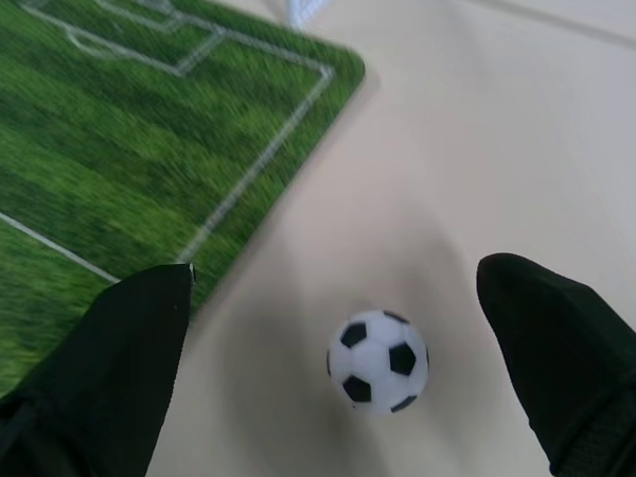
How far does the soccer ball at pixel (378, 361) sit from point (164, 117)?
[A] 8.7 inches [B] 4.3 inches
B
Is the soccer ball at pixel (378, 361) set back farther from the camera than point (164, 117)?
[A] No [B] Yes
A
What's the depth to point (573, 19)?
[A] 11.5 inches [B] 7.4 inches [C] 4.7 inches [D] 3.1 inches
B
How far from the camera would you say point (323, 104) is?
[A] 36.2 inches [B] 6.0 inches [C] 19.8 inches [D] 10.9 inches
B
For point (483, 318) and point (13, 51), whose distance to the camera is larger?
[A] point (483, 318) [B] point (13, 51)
B
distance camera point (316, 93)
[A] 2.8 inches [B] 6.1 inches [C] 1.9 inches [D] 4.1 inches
B
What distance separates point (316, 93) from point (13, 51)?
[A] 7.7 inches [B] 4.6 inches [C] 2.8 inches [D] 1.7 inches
B
